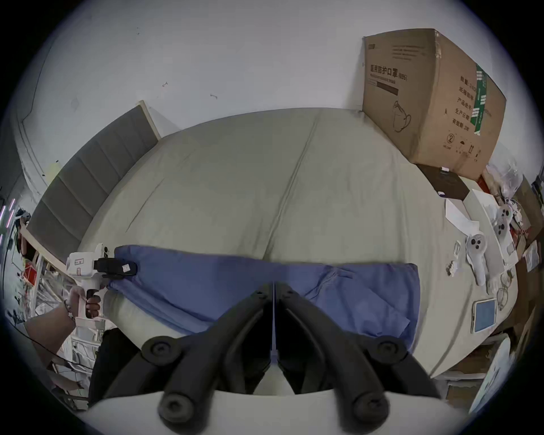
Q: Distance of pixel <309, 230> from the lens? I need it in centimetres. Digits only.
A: 30.0
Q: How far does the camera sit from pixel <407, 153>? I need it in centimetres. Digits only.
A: 40.8
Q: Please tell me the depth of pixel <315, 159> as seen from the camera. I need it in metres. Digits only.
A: 0.439
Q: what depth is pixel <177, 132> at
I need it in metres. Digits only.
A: 0.938
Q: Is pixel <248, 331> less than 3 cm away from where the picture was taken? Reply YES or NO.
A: NO
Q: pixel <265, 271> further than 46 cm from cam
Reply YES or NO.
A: NO
